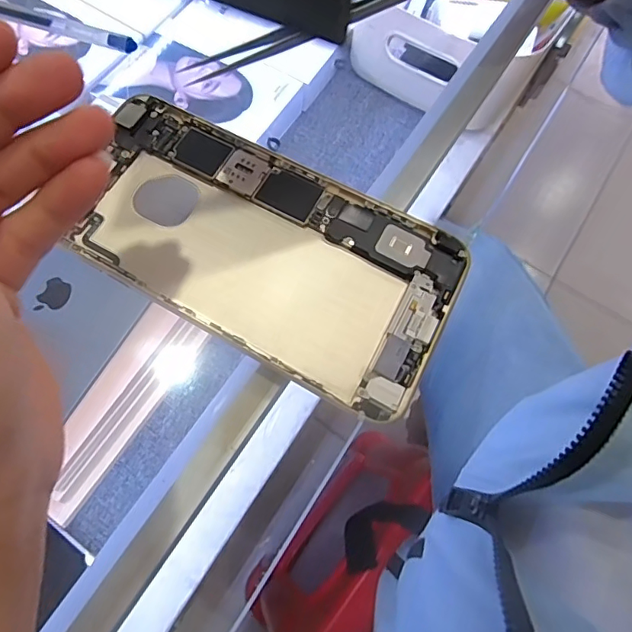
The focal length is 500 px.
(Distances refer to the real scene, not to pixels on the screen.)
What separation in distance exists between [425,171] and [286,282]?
0.284 ft

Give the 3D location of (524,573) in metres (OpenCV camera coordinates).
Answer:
(0.077, 0.094, 0.209)

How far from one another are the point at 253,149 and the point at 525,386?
42.7 centimetres

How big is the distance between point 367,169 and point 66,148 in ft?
1.436

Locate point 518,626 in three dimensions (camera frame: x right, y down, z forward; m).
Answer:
(0.063, 0.097, 0.180)

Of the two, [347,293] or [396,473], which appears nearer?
[347,293]

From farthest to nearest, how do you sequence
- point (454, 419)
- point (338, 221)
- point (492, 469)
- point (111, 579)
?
1. point (454, 419)
2. point (492, 469)
3. point (338, 221)
4. point (111, 579)

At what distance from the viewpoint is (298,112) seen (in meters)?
0.550

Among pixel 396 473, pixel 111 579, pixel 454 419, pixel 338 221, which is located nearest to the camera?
pixel 111 579

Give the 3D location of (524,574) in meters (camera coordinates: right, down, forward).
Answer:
(0.076, 0.094, 0.208)

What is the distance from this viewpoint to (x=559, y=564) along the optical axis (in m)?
0.217

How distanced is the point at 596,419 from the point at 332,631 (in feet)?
1.454

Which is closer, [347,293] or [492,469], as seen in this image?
[347,293]

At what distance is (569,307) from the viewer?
1.187 m

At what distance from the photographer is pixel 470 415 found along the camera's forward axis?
54.8 cm

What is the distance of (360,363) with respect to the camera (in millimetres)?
182

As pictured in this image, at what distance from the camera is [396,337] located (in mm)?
181

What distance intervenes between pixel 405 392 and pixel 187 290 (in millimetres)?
85

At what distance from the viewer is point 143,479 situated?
1.378ft

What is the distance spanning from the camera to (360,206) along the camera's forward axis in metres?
0.199

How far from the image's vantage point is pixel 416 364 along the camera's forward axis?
18.0 cm

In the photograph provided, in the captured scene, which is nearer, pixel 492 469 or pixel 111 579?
pixel 111 579

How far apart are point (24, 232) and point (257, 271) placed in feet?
0.269
